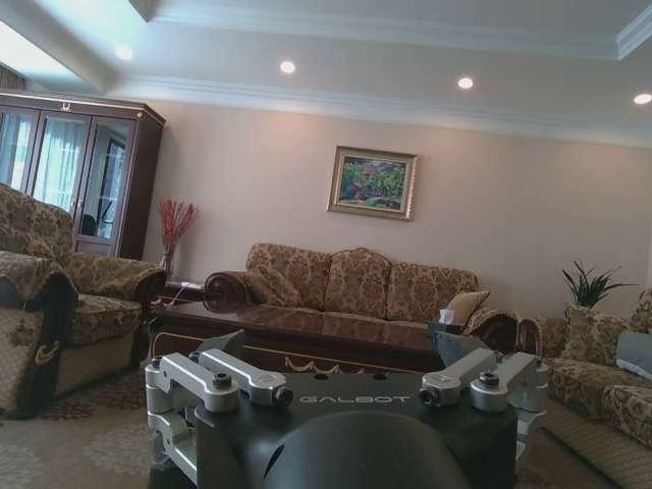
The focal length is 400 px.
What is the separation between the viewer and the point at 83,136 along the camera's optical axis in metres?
3.69

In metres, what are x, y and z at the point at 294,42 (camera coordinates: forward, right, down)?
(3.147, -0.208, -1.628)

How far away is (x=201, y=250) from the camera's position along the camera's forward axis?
12.974 ft

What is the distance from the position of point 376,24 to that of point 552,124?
2.05 metres

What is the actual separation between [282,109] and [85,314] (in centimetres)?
283.1

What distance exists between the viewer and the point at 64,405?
182.2 centimetres

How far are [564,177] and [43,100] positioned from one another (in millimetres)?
4956

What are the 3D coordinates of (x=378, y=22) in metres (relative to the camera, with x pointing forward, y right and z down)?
(2.919, 0.422, -1.655)

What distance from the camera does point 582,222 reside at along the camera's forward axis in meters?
3.69

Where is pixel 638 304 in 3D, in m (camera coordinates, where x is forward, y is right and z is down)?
(2.438, 1.957, 0.351)

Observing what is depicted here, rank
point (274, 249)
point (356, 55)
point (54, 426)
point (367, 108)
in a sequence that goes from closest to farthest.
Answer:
point (54, 426), point (356, 55), point (274, 249), point (367, 108)

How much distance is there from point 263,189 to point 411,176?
1444mm

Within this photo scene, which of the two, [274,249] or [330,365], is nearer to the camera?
[330,365]

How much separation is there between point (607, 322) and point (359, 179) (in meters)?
2.31

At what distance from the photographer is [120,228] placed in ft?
11.85

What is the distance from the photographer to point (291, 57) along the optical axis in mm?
3402

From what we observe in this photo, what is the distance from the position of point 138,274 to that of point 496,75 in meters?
3.10

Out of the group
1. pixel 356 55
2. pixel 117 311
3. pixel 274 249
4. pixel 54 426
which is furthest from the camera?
pixel 274 249

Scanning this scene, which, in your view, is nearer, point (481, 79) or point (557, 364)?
point (557, 364)

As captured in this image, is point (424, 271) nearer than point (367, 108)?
Yes

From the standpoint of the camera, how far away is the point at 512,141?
3.81 meters

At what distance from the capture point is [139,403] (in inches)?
74.50

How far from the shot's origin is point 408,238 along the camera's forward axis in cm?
380.7
